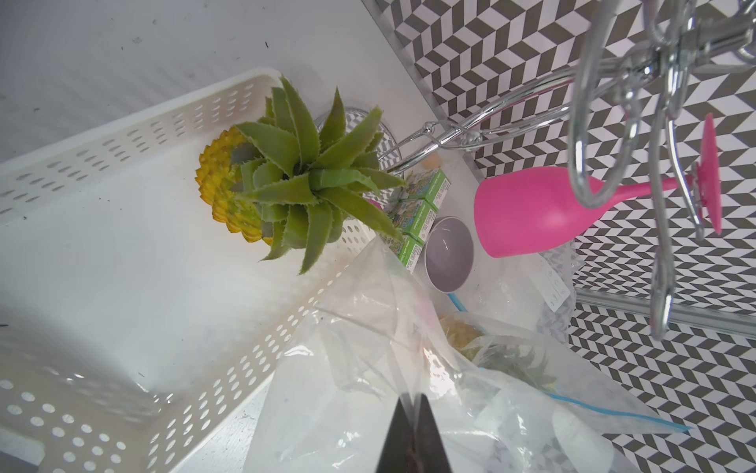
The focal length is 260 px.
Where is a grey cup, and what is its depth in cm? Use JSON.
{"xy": [448, 254], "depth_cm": 45.9}
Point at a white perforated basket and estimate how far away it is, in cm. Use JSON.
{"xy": [102, 246], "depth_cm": 23.6}
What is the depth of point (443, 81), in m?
0.435
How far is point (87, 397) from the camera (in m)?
0.212
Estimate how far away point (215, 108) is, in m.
0.245
